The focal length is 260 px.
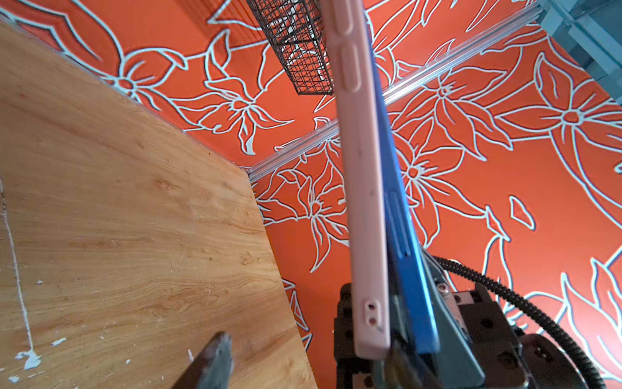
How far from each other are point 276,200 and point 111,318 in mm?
609

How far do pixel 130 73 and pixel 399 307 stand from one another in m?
0.548

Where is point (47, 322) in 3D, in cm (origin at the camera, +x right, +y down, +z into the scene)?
(-22.9, 10.4, 21.3)

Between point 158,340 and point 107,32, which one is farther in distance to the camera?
point 107,32

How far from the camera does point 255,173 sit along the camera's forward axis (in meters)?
0.876

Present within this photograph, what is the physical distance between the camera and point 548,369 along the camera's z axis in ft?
0.554

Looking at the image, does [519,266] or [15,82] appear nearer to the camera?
[15,82]

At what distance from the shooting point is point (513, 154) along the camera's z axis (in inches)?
27.08

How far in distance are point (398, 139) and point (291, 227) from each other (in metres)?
0.412

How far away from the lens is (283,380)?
0.507 m

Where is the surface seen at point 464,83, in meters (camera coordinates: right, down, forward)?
(0.438, -0.298, 0.765)

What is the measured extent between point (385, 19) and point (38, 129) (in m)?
0.621

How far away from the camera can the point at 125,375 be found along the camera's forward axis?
25.1 centimetres

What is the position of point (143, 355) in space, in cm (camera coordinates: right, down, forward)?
(-18.6, 16.8, 27.7)

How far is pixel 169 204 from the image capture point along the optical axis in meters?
0.421

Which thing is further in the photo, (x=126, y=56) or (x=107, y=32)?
(x=126, y=56)

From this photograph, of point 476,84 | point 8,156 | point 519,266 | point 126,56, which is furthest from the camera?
point 476,84

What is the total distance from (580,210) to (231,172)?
853 mm

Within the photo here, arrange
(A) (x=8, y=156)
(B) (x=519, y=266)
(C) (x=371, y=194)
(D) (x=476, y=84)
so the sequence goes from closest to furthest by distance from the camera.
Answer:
(C) (x=371, y=194)
(A) (x=8, y=156)
(B) (x=519, y=266)
(D) (x=476, y=84)

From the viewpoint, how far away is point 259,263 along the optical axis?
629 millimetres

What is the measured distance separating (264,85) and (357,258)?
1.934ft

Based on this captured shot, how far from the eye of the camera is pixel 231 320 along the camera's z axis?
1.442ft

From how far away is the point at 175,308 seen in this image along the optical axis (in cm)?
34.4
